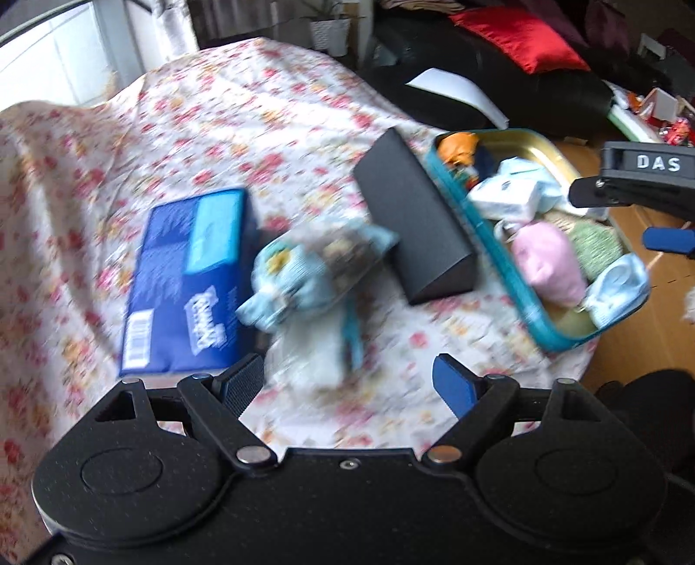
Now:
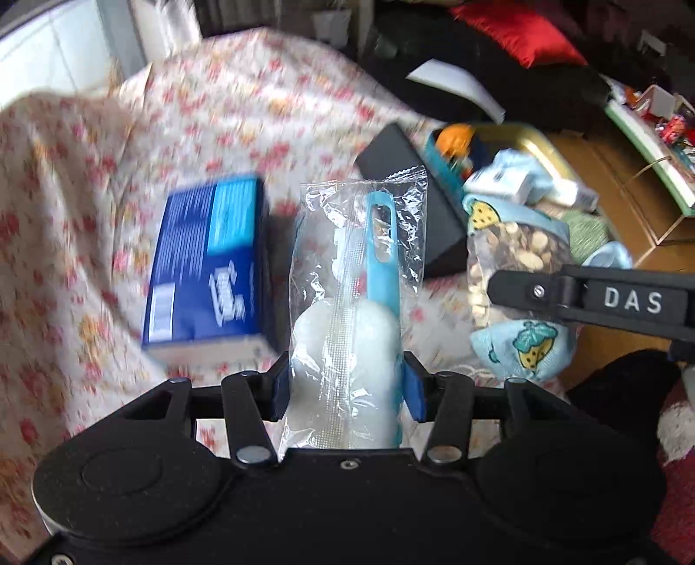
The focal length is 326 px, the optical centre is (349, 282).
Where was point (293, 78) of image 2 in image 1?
[288, 87]
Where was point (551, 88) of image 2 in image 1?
[554, 95]
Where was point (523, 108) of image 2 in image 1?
[526, 115]
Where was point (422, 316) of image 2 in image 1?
[424, 341]
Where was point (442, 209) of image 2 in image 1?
[445, 222]
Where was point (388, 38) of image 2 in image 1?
[387, 47]
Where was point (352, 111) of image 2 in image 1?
[349, 120]
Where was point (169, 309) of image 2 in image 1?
[146, 335]
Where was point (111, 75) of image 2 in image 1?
[110, 86]
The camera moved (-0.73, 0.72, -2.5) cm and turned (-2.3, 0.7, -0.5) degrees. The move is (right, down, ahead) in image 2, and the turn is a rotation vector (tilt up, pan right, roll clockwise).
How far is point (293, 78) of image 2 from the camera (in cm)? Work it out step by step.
Match in image 1: (288, 87)
Lens distortion: too large to triangulate
Depth by eye ≈ 44.8 cm
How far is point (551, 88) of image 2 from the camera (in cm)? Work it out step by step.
Match in image 1: (554, 95)
Lens distortion: too large to triangulate
Depth by eye ≈ 82.0 cm
